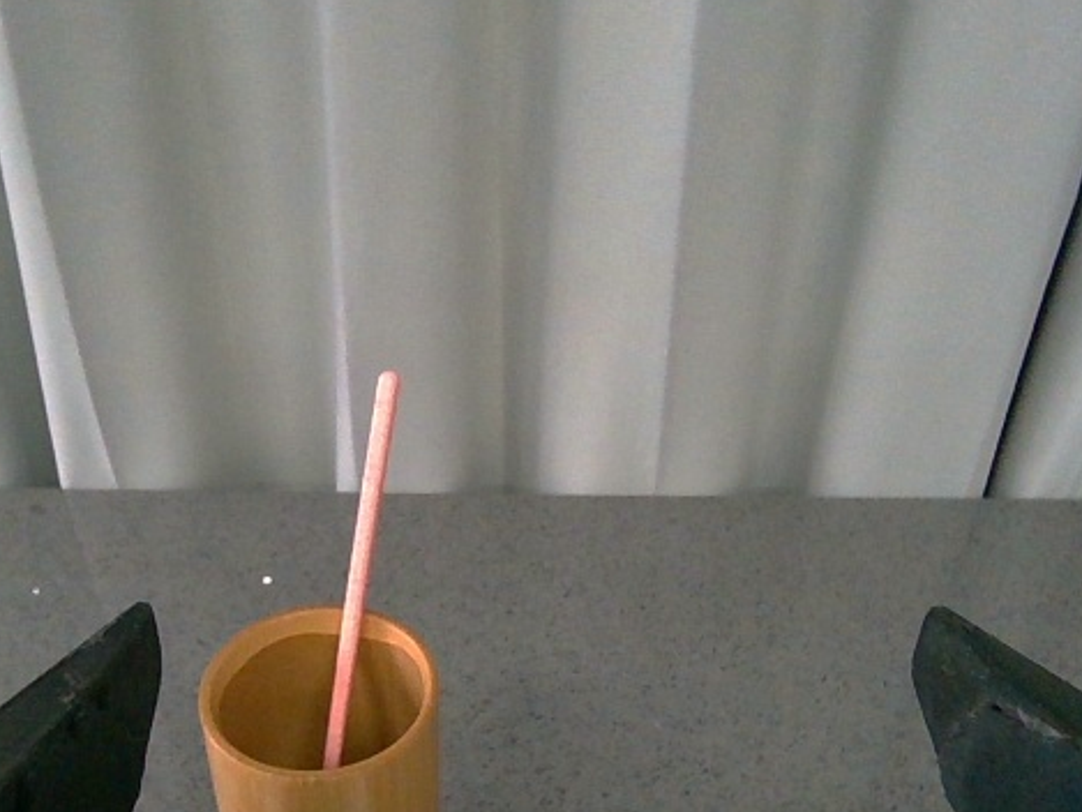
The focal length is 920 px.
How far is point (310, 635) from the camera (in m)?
0.341
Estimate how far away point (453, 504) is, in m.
0.636
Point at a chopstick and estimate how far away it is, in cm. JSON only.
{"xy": [363, 554], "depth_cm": 33.6}
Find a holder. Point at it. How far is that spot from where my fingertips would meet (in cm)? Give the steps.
Where the fingertips would meet: at (516, 631), depth ≈ 10.0 cm
Holder: at (324, 794), depth ≈ 28.1 cm
Ahead = object depth - fingertip depth = 28.1 - 10.0 = 18.1 cm
Right of the fingertips ≈ -4.5 cm
Down from the fingertips ≈ 9.1 cm
Total distance = √(ahead² + right² + down²) = √(18.1² + (-4.5)² + 9.1²) = 20.8 cm
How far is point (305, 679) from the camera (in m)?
0.349
